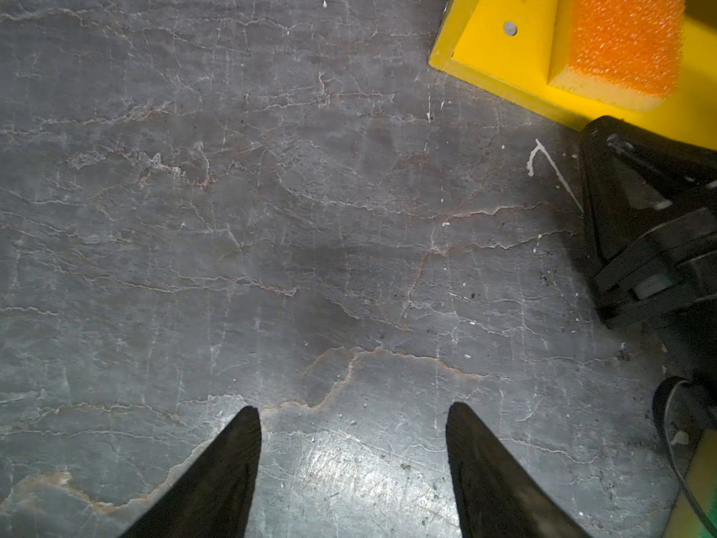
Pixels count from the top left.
Operator: Depth to the spot at pixel (598,142), please. [centimetres] Reply in plain English.
Robot: 16.9 cm, roughly.
Operator: How far does the spot at pixel (555,58) lie from the point of view of this shot (centimetres)? Reply in plain English.
Robot: 19.0 cm or so.
Operator: Need depth of the spot at pixel (500,304) from the camera. [centimetres] Reply in plain English.
Robot: Approximately 19.0 cm.
Operator: Distance of the spot at pixel (86,325) from the lens (centimetres)? Reply in plain English.
Robot: 16.6 cm from the camera.
